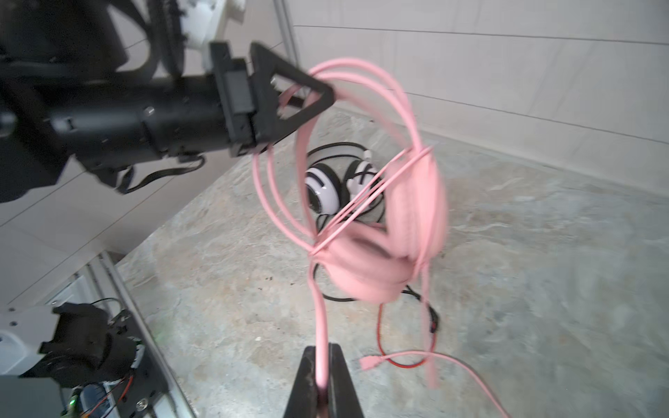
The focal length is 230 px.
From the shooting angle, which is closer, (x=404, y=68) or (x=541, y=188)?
(x=541, y=188)

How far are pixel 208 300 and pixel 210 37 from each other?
0.418 m

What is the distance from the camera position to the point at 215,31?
0.593 ft

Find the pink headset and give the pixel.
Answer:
(394, 232)

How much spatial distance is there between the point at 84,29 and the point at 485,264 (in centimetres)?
51.5

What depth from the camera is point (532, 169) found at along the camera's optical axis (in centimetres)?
47.9

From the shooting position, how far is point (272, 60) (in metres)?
0.182

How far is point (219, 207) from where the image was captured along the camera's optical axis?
1.988ft

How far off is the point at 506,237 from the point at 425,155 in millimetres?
338

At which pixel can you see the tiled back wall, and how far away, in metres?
[507, 72], 0.445 metres

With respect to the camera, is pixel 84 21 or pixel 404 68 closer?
pixel 84 21

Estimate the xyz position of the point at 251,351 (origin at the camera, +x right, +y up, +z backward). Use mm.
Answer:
(-118, -198, -394)

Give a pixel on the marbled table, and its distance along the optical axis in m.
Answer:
(543, 253), 0.385 m

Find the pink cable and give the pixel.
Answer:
[320, 318]

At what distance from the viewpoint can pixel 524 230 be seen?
0.413 m

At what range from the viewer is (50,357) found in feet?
0.950

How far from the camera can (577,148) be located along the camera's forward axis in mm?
449

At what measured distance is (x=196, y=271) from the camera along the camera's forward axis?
50.8 centimetres

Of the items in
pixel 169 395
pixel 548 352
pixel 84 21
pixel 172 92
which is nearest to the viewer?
pixel 84 21

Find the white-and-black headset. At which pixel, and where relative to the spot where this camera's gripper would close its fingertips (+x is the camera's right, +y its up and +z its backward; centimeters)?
(325, 185), offset (0.7, 12.0, -34.6)

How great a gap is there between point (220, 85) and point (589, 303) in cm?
52.5

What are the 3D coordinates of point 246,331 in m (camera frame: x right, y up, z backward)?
(-0.134, -0.174, -0.416)
